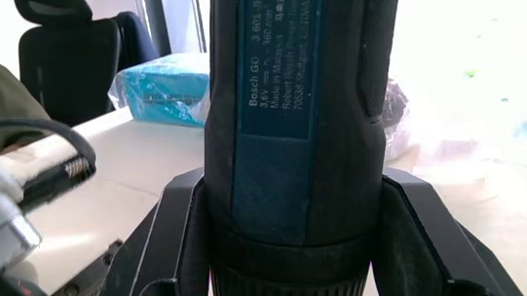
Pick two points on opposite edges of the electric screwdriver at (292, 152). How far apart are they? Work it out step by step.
Physical size ≈ 3.3 cm
Edge pixels: (206, 150), (383, 155)
Size in pixels = √((383 − 206)² + (155 − 150)²) = 177 px
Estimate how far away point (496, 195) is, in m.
0.32
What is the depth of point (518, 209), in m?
0.30
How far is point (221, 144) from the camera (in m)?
0.07
